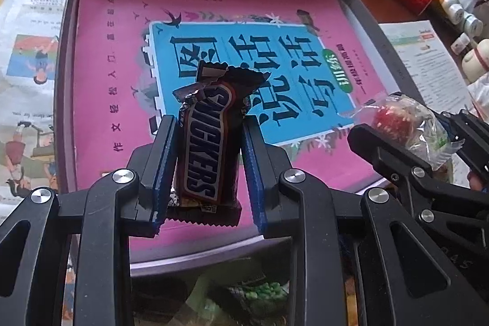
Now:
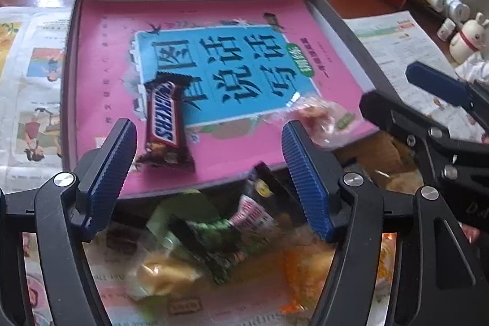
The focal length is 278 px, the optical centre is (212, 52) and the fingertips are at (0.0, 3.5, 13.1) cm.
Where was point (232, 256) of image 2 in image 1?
[281, 319]
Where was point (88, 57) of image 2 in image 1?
[90, 53]
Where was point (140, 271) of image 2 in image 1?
out of view
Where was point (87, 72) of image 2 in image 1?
[87, 75]
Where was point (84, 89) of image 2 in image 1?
[84, 99]
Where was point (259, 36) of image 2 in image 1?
[295, 39]
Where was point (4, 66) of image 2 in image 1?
out of view
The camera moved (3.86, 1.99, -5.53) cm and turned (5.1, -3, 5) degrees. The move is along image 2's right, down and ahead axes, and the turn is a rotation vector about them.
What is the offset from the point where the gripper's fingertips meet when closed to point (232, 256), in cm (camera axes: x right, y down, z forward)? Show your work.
In image 1: (281, 319)
Lens distortion: too large to triangulate
Depth by eye ≈ 12.9 cm
Right of the camera ≈ 1.2 cm
Down from the camera ≈ 11.8 cm
Offset = (right, down, depth) - fingertips = (1.2, 11.8, 12.9) - (0.0, 3.5, 13.1) = (1.2, 8.3, -0.2) cm
Between the fingers? no
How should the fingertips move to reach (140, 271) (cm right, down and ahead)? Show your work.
In image 1: out of view, so can't triangulate
Depth by eye ≈ 11.6 cm
Right of the camera ≈ -4.0 cm
Down from the camera ≈ 12.2 cm
Offset = (right, down, depth) - fingertips = (-4.0, 12.2, 11.6) - (0.0, 3.5, 13.1) = (-4.0, 8.7, -1.5) cm
Between the fingers? no
